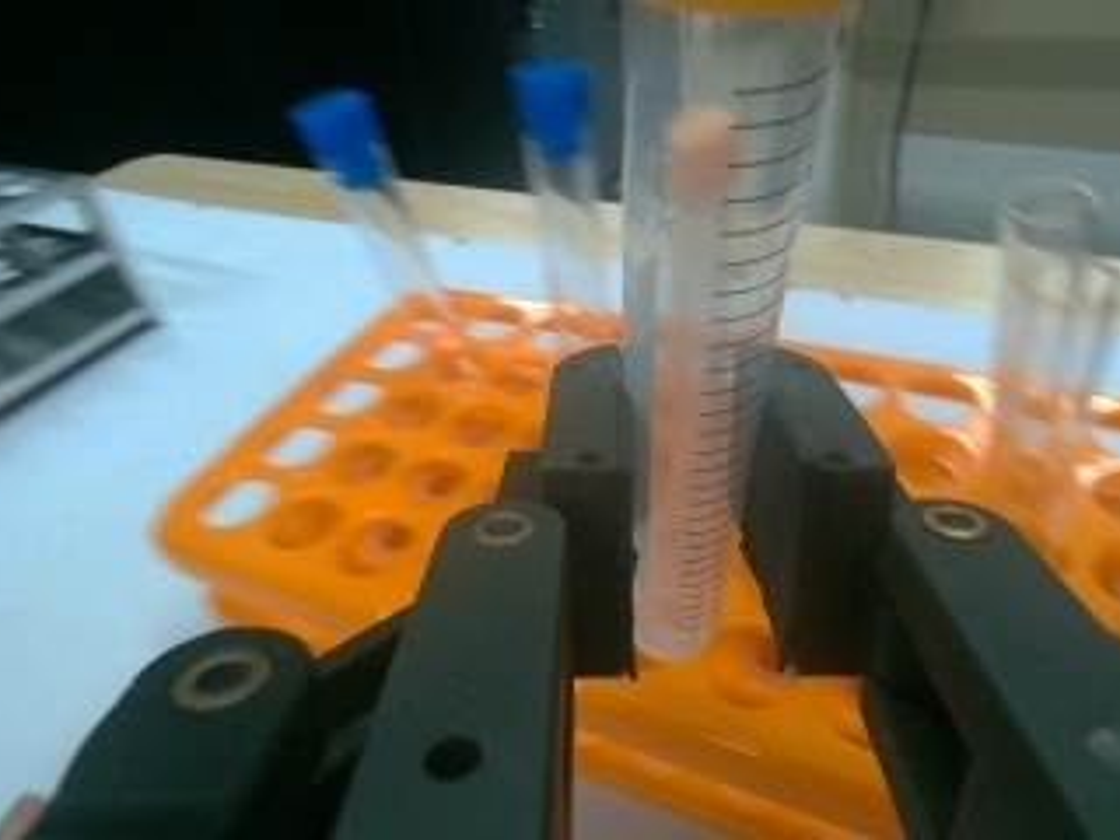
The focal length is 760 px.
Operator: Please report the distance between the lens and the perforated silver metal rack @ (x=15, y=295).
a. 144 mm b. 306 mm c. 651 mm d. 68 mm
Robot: b.
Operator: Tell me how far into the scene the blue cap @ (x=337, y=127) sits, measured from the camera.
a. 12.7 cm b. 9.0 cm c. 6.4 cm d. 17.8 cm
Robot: d.
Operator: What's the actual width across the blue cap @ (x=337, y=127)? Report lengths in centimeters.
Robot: 1.8 cm
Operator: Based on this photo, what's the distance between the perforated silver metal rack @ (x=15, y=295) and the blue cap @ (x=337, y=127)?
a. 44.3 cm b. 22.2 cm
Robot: b.
